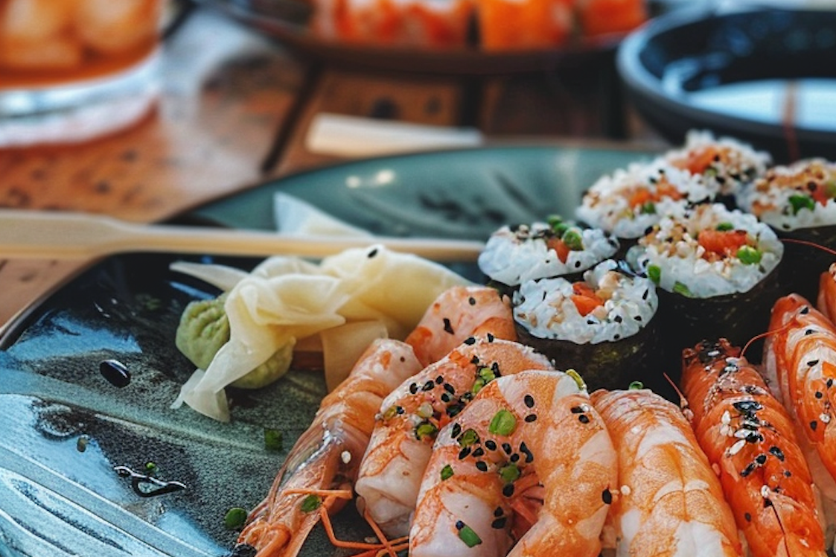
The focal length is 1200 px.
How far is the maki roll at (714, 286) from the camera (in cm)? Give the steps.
Edges: (625, 257), (781, 257)
Actual size ≈ 4.1 cm
Size in pixels = 781 - 625 = 156 px
Depth = focal length × actual size / size in pixels = 1200 × 4.1 / 156 = 31.5 cm
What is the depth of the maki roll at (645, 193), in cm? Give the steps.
Edges: (585, 224), (689, 172)
Actual size ≈ 3.4 cm
Size in pixels = √((689 - 585)² + (224 - 172)²) = 116 px
Depth = focal length × actual size / size in pixels = 1200 × 3.4 / 116 = 35.2 cm
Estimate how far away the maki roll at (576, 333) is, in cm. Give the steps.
Edges: (512, 310), (657, 310)
Actual size ≈ 3.6 cm
Size in pixels = 657 - 512 = 145 px
Depth = focal length × actual size / size in pixels = 1200 × 3.6 / 145 = 29.8 cm
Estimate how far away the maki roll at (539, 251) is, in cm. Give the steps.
Edges: (478, 268), (614, 240)
Actual size ≈ 3.7 cm
Size in pixels = √((614 - 478)² + (268 - 240)²) = 139 px
Depth = focal length × actual size / size in pixels = 1200 × 3.7 / 139 = 31.9 cm
